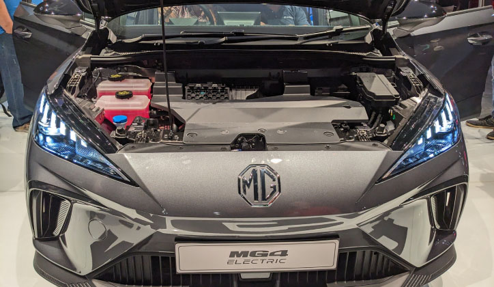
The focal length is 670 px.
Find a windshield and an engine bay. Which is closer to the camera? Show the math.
Windshield: pixel (233, 20), depth ≈ 339.4 cm
Engine bay: pixel (248, 102), depth ≈ 266.0 cm
Comparison: 266.0 < 339.4
Closer: engine bay
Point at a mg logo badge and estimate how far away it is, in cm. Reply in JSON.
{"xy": [259, 185], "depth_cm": 211.1}
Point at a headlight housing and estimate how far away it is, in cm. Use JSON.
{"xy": [67, 137], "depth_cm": 224.0}
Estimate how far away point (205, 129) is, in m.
2.420
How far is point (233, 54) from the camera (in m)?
2.868
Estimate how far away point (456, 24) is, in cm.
343.0
